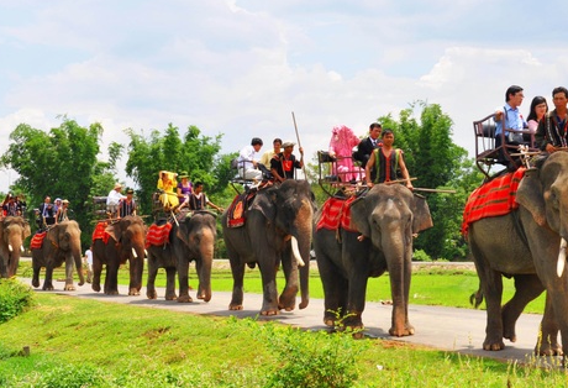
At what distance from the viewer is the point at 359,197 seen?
13.1m

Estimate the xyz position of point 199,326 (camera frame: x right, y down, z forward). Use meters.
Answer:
(-1.33, 2.08, 14.34)

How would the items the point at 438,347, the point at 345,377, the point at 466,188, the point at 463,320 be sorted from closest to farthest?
the point at 345,377 < the point at 438,347 < the point at 463,320 < the point at 466,188

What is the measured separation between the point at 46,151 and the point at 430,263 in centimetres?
3850

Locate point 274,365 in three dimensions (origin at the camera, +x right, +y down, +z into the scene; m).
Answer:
(-0.11, 2.00, 10.74)

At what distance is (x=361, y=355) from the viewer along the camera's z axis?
10.2 m

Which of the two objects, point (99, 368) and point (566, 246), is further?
point (99, 368)

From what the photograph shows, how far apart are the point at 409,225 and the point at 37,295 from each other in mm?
13457

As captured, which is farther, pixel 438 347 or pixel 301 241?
pixel 301 241

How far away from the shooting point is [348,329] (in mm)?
9936

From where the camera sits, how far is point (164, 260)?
22306mm

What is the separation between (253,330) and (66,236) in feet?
57.8

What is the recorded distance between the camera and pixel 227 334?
1332cm

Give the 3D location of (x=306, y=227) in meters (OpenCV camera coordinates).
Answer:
(0.39, 0.58, 15.60)

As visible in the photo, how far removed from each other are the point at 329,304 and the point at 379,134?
2967mm

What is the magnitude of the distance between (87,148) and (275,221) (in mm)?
56946

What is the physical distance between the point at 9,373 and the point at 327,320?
5035 millimetres

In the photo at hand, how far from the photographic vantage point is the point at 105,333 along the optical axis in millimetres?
16014

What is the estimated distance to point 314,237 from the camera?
1523 cm

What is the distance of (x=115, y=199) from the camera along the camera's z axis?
28195 millimetres

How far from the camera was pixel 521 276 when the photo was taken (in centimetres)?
1235

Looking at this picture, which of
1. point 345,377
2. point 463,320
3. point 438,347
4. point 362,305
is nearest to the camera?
point 345,377

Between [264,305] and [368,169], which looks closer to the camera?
[368,169]
